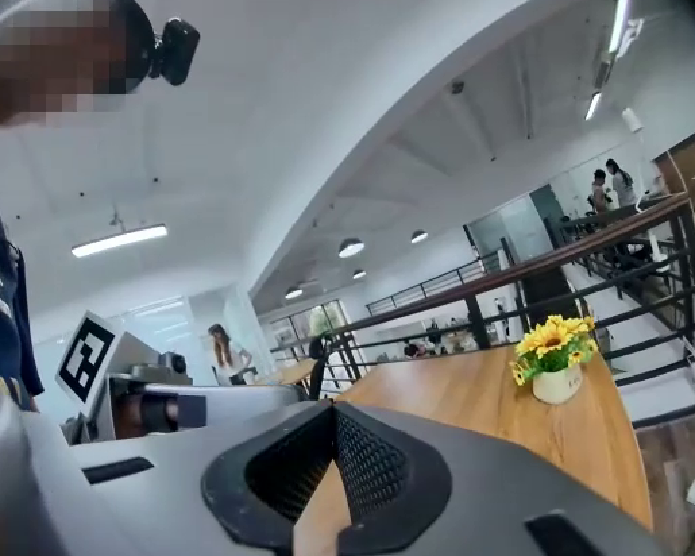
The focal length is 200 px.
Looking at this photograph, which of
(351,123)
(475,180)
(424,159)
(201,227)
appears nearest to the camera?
(351,123)

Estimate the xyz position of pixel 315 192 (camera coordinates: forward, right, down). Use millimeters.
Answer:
(1717, -275, -754)

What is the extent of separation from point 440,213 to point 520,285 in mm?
3048

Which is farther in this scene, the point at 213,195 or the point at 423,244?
the point at 423,244

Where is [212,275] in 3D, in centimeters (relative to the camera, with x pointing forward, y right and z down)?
(307.5, -230.1, -7.5)

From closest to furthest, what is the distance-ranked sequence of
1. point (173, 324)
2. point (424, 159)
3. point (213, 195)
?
point (173, 324) < point (213, 195) < point (424, 159)

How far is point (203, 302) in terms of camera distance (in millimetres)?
2996

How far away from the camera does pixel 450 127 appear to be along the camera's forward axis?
3348mm

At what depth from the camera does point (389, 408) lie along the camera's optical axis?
61.4cm

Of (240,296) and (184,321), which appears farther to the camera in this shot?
(240,296)

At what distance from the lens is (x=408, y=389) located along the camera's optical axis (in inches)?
27.44

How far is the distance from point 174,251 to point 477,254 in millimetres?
7118

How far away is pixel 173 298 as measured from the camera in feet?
8.399

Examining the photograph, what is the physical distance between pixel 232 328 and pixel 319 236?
293.7 centimetres

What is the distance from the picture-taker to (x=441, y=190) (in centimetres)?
555.6

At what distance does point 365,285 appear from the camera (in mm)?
7469

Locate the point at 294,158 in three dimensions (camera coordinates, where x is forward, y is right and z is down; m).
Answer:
(1.888, -0.512, -1.217)

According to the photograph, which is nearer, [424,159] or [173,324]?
[173,324]

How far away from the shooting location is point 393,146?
3.584m

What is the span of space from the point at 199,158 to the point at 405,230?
17.824 feet

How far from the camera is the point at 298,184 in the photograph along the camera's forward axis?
6.175ft

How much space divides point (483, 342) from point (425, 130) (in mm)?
3982

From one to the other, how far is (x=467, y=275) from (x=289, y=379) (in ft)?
18.965
